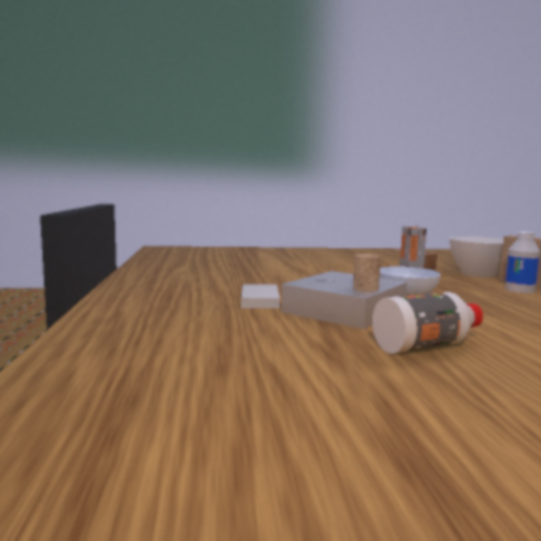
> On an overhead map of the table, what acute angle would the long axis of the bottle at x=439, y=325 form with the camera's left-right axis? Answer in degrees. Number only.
22
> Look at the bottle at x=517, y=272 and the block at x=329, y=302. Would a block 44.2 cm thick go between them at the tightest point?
No
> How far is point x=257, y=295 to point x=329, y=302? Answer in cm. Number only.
13.3
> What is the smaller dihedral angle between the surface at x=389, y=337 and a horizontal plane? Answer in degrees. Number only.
90
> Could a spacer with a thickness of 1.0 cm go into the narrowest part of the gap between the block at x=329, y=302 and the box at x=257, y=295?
Yes
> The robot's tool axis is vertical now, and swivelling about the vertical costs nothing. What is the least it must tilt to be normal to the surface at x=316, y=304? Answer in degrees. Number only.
90
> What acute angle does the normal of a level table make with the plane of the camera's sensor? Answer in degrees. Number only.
10
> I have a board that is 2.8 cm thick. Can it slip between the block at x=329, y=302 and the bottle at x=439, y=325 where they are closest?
Yes
